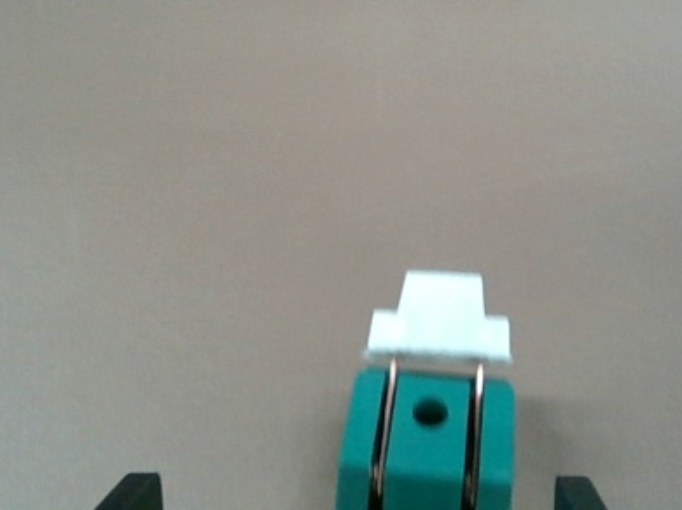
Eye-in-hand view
How far off is the spot at pixel (219, 423) from whoever took this picture?
The spot at pixel (219, 423) sits about 223 mm away.
Out of the spot at pixel (74, 0) and the spot at pixel (317, 268), which is closer in?
The spot at pixel (317, 268) is closer.
the spot at pixel (511, 268) or the spot at pixel (62, 198) nearer to camera
The spot at pixel (511, 268) is closer to the camera.
